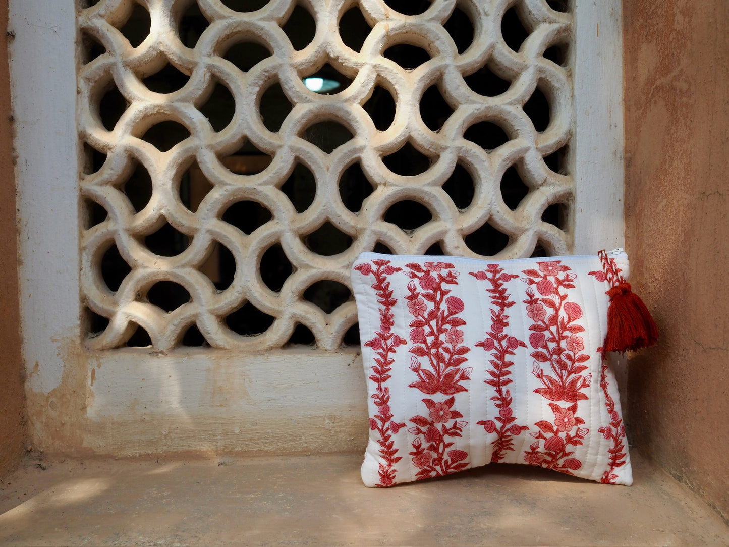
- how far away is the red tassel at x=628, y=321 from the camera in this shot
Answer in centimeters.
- around 55.4 centimeters
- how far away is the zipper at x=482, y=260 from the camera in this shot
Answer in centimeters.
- around 60.3 centimeters
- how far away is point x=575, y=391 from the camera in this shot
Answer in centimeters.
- around 56.4 centimeters
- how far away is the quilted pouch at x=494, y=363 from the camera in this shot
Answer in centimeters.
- around 56.4 centimeters
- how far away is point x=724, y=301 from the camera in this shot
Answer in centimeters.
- around 51.6 centimeters
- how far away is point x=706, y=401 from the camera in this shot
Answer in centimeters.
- around 53.4 centimeters
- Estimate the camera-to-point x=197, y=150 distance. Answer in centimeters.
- around 64.3 centimeters
